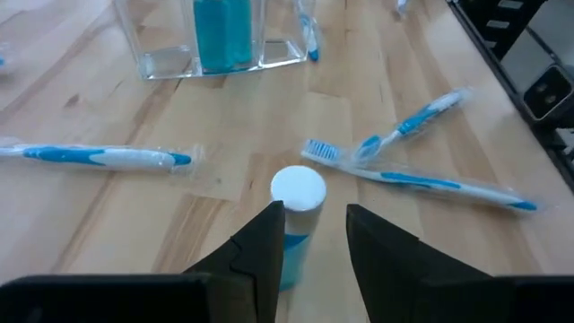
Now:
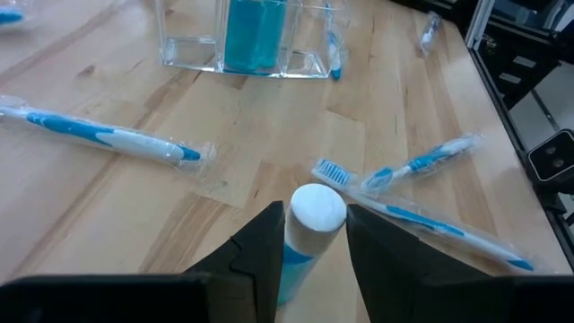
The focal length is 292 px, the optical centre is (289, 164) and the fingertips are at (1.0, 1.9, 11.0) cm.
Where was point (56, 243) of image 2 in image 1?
[69, 265]
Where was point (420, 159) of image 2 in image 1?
[408, 121]
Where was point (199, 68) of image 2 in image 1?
[179, 76]
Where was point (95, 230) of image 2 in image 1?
[104, 244]
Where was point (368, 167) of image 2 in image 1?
[357, 139]
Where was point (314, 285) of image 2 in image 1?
[316, 263]
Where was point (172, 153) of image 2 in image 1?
[164, 161]
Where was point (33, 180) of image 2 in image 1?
[39, 210]
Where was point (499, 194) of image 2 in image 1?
[495, 142]
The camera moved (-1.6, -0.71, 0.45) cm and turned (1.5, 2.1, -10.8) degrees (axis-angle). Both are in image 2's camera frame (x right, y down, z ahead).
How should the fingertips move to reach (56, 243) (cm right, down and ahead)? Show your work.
Same point in image 1: (69, 265)
Lens distortion: small
With the camera's turn undone = (69, 265) rotated by (-1.5, -2.1, 10.8) degrees = (33, 231)
Disparity in x = 33 - 56 = -23 px
Pixels from centre = 33 - 289 = -256 px
Depth = (focal length · move right - pixels from centre · move ahead) / disparity = (292 · (-1.6) - (-256) · 0.45) / (-23) = (-467.2 - (-115.2)) / (-23) = -352 / (-23) = 15.3 cm
Right of the camera ≈ -12.4 cm
Down from the camera ≈ 4.2 cm
Offset = (right, down, depth) - fingertips = (-12.4, 4.2, 15.3) - (1.0, 1.9, 11.0) = (-13.4, 2.3, 4.3) cm
If I closed now, would that point be between the fingertips? no
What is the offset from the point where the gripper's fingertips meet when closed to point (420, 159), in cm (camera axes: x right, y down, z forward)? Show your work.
Same point in image 1: (408, 121)
Lens distortion: small
With the camera's turn undone = (408, 121) rotated by (-1.5, -2.1, 10.8) degrees = (401, 151)
Disparity in x = 401 - 420 = -19 px
Pixels from centre = 401 - 289 = 112 px
Depth = (focal length · move right - pixels from centre · move ahead) / disparity = (292 · (-1.6) - 112 · 0.45) / (-19) = (-467.2 - 50.4) / (-19) = -517.6 / (-19) = 27.2 cm
Right of the camera = (x - centre x) · depth / focal length = (420 - 289) · 27.2 / 292 = 12.2 cm
Down from the camera = (y - centre y) · depth / focal length = (159 - 164) · 27.2 / 292 = -0.5 cm
Offset = (right, down, depth) - fingertips = (12.2, -0.5, 27.2) - (1.0, 1.9, 11.0) = (11.2, -2.4, 16.2) cm
If I closed now, would that point be between the fingertips? no
